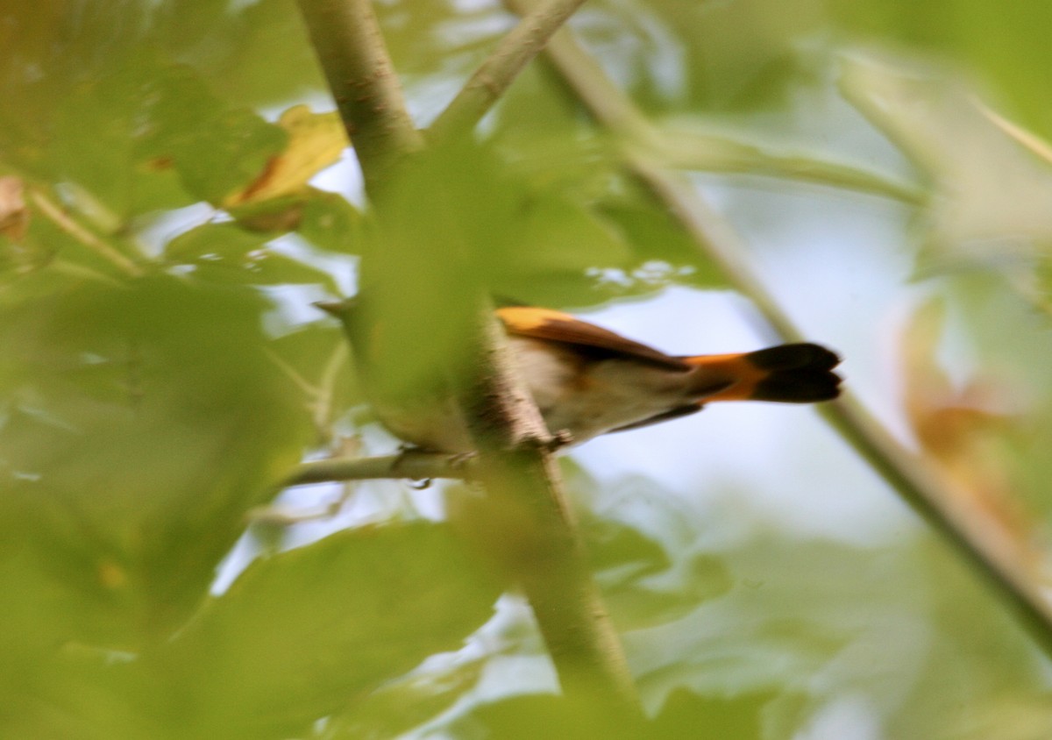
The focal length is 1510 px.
1. open gripper how much for the yellow leaf at (x=295, y=156) (millimetres)?
Roughly 18mm
2. will need to grip the thin twig at (x=775, y=166), how wide is it
(Unit: millimetres)
Roughly 5mm
3. What's the as-the-crow-flies distance from the yellow leaf at (x=295, y=156) to the thin twig at (x=775, y=166) (millimetres)?
Roughly 148mm
4. So how far away from us is the yellow leaf at (x=295, y=156) in this picture (millimetres)?
Roughly 414mm
